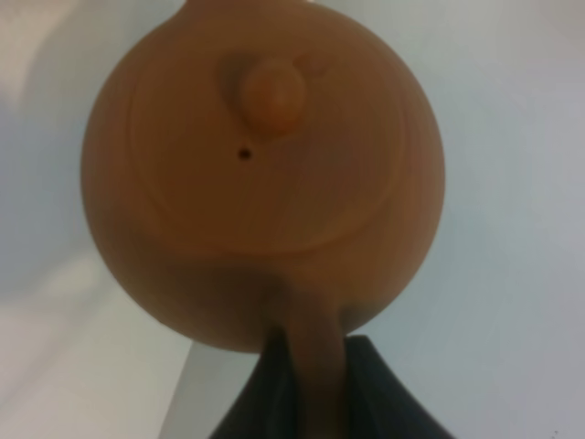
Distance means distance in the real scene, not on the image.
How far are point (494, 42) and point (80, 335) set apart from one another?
0.284 metres

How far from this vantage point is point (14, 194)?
206 millimetres

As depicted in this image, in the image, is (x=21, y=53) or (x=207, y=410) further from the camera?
(x=207, y=410)

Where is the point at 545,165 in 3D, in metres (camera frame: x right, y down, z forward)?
(0.161, -0.035, 0.361)

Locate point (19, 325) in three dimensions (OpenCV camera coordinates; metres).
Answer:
(-0.114, 0.043, 0.233)

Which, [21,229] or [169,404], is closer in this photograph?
[21,229]

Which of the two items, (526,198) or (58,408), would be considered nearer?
(58,408)

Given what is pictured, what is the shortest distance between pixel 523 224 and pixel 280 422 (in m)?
0.330

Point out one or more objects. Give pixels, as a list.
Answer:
- brown teapot [260,175]

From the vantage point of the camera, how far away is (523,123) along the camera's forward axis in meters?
0.353

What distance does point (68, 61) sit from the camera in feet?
0.666

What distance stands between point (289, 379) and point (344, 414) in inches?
0.54

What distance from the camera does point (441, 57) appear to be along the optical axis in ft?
1.118

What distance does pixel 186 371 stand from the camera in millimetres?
374

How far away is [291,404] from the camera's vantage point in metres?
0.095

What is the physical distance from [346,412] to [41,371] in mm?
199

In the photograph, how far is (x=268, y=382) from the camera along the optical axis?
95mm

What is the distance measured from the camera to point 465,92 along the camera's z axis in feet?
1.135
